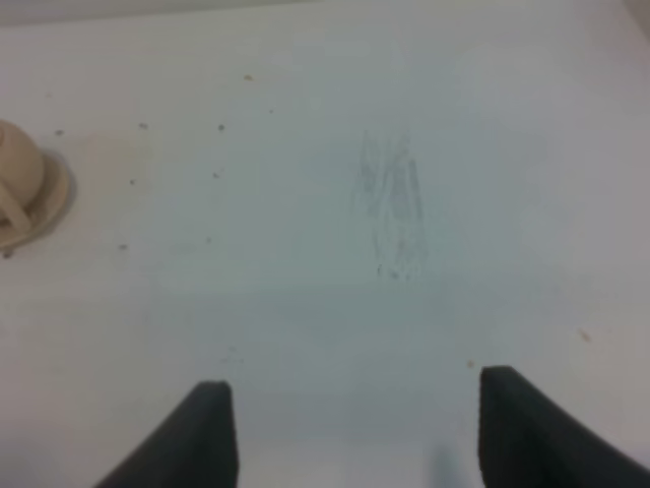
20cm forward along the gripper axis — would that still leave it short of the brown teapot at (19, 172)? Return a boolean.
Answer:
true
